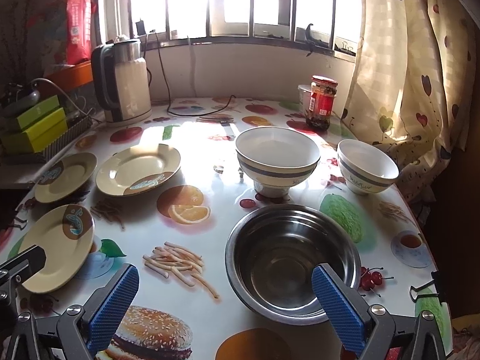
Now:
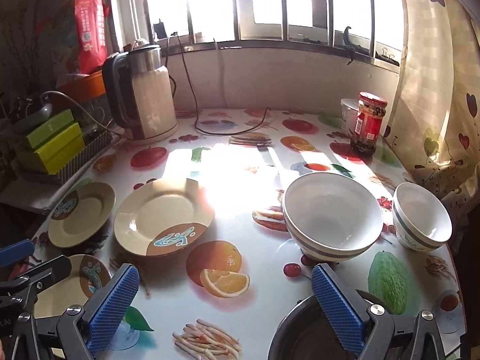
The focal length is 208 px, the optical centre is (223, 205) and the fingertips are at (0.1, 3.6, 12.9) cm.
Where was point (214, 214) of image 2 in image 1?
[181, 164]
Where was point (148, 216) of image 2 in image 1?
[125, 171]
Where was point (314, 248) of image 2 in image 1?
[261, 170]
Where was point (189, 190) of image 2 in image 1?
[160, 151]
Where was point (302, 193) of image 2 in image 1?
[252, 139]
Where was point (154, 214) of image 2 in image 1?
[131, 170]
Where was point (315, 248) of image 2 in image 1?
[262, 170]
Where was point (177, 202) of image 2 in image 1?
[150, 161]
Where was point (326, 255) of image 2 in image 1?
[274, 175]
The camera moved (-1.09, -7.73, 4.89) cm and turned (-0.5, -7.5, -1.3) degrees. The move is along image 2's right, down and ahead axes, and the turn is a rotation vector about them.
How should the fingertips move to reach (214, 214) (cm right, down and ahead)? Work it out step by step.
Same point in image 1: (181, 164)
Lens distortion: small
With the camera's turn undone = (181, 164) rotated by (0.5, 7.5, 1.3) degrees = (210, 162)
Parallax in y = 162 − 214 = -52 px
Pixels from centre = 162 − 205 = -43 px
Depth = (focal length × move down − pixels from centre × move ahead) / parallax = (208 × (-7.73) − (-43) × 4.89) / (-52) = (-1607.84 − (-210.27)) / (-52) = -1397.57 / (-52) = 26.9 cm
Right of the camera = (x − centre x) × depth / focal length = (214 − 223) × 26.9 / 208 = -1.2 cm
Down from the camera = (y − centre y) × depth / focal length = (214 − 205) × 26.9 / 208 = 1.2 cm
From the fingertips = (right, down, depth) − fingertips = (-1.2, 1.2, 26.9) − (0.1, 3.6, 12.9) = (-1.3, -2.4, 14.0) cm
Would the fingertips close on that exact spot? no
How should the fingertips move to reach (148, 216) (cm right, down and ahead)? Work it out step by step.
Same point in image 1: (125, 171)
Lens distortion: too large to triangulate
Estimated depth ≈ 28.7 cm
Right of the camera ≈ -10.9 cm
Down from the camera ≈ 1.6 cm
From the fingertips = (right, down, depth) − fingertips = (-10.9, 1.6, 28.7) − (0.1, 3.6, 12.9) = (-11.0, -2.0, 15.8) cm
Would the fingertips close on that exact spot? no
